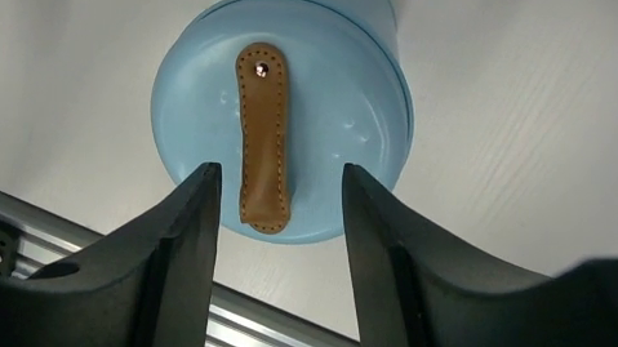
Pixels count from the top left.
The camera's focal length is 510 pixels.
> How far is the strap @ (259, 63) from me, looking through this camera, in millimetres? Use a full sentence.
The strap @ (259, 63) lies at roughly 183 mm from the camera.
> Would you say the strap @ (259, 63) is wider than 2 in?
no
